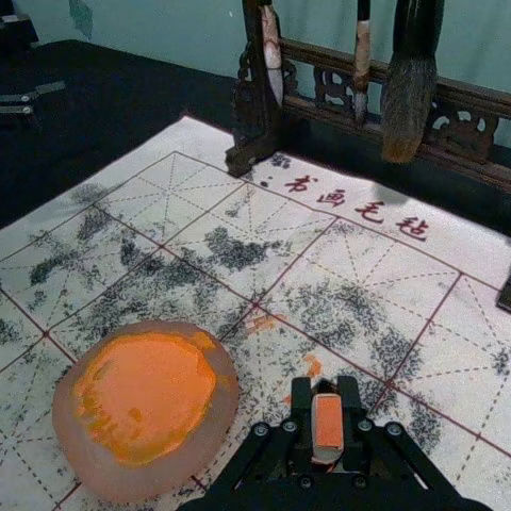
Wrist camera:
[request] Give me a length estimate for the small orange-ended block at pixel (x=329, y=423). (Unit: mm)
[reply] 23 millimeters
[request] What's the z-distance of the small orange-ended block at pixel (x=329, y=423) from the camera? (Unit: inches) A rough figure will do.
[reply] 5 inches
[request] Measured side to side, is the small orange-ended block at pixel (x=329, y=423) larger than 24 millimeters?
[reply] no
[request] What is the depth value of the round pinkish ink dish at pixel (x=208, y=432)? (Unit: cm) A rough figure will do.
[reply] 21 centimeters
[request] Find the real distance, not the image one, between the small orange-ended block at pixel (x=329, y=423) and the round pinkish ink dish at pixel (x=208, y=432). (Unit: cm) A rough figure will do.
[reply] 9 centimeters
